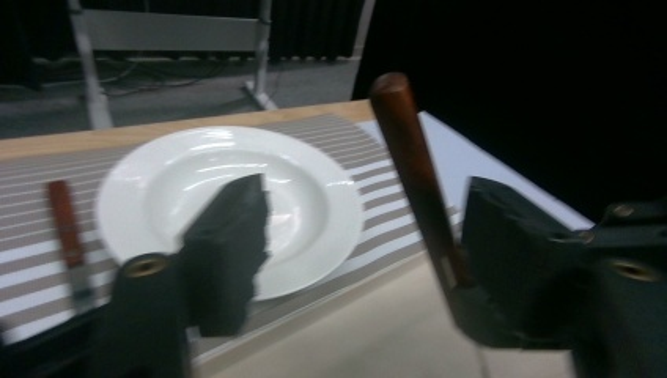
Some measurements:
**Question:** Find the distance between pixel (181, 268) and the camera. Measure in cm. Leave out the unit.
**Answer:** 7.1

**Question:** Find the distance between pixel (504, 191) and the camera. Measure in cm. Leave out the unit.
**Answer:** 9.2

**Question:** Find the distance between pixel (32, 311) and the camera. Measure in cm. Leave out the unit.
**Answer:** 21.7

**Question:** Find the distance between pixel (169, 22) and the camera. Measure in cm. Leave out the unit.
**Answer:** 144.0

